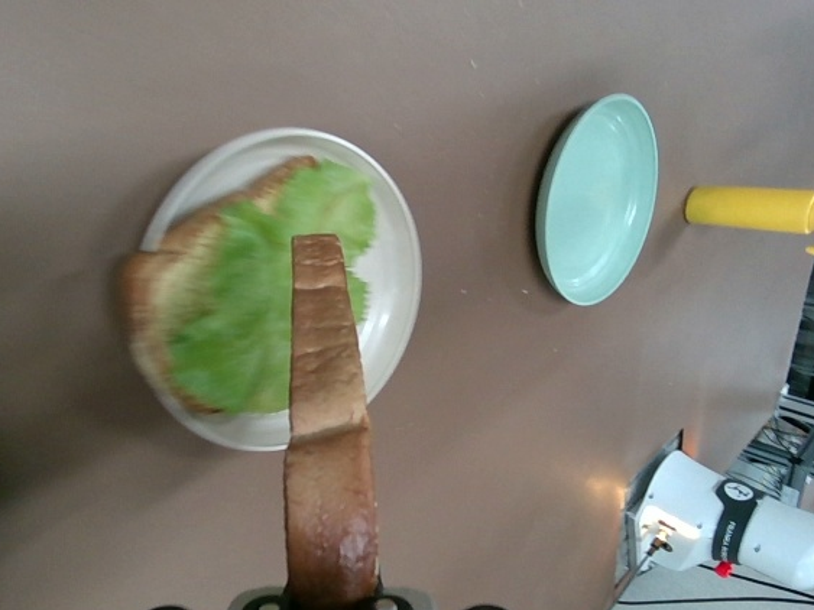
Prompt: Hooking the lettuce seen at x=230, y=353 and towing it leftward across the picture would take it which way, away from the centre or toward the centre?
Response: away from the centre

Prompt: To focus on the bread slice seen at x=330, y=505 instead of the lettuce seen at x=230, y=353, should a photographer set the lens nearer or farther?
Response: nearer

